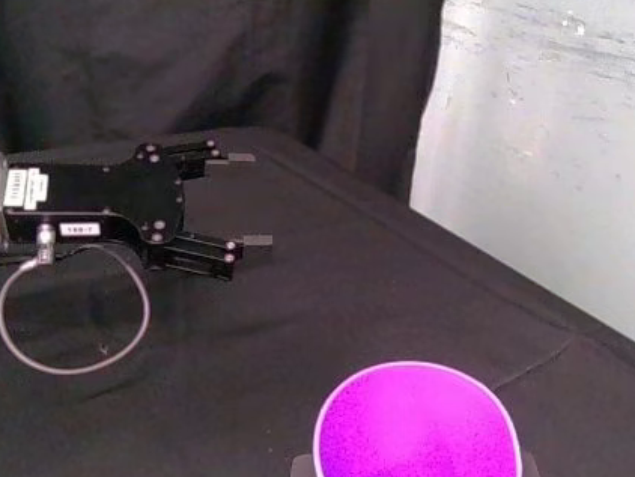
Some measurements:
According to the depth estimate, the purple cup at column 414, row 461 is 18.7 cm from the camera.
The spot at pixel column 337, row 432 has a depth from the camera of 17.6 cm.
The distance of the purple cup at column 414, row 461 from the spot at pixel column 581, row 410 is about 25.4 cm.
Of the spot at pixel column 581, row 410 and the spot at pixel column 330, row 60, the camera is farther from the spot at pixel column 330, row 60.
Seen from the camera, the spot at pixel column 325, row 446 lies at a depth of 17.1 cm.
